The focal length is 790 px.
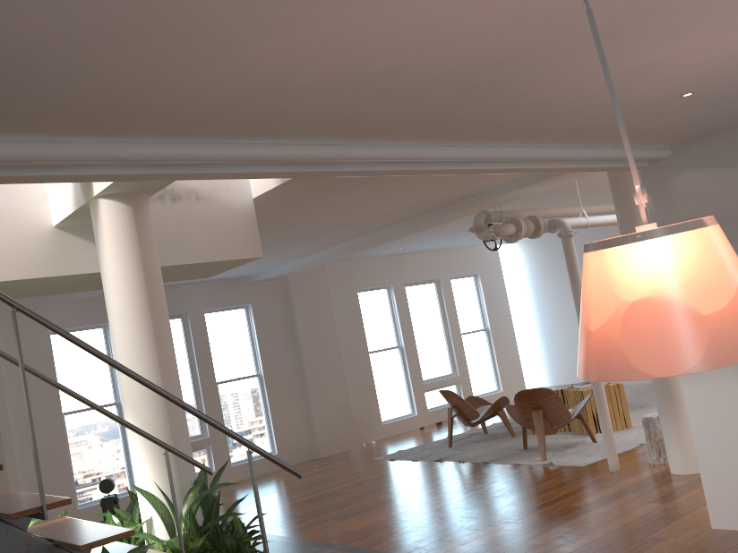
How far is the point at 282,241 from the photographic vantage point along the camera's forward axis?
8.28 metres

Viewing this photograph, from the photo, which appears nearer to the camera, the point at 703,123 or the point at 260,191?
the point at 703,123

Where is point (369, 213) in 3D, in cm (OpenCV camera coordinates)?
(0, -60, 755)

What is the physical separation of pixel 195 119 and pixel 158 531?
251 centimetres

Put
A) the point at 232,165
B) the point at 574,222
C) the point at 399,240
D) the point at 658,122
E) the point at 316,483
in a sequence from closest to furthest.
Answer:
1. the point at 232,165
2. the point at 658,122
3. the point at 574,222
4. the point at 316,483
5. the point at 399,240

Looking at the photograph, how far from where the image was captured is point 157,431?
4.24m

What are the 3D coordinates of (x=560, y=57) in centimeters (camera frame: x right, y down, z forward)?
(65, -74, 271)

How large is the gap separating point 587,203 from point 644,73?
794cm

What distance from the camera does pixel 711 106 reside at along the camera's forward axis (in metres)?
3.97

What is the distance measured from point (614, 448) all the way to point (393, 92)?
5.19 meters

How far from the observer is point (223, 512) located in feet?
27.8

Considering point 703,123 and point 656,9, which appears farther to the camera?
point 703,123

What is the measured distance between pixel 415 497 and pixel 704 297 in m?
6.43

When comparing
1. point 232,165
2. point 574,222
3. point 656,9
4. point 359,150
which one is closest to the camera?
point 656,9

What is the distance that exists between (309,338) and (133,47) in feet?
31.7

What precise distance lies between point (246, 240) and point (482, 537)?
2715 millimetres

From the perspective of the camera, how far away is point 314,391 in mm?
11401

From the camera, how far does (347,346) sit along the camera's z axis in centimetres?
1205

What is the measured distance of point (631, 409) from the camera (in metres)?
10.4

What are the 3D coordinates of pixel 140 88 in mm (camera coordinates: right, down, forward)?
(-648, -534, 2246)

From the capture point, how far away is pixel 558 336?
14.3 meters

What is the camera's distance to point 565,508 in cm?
601
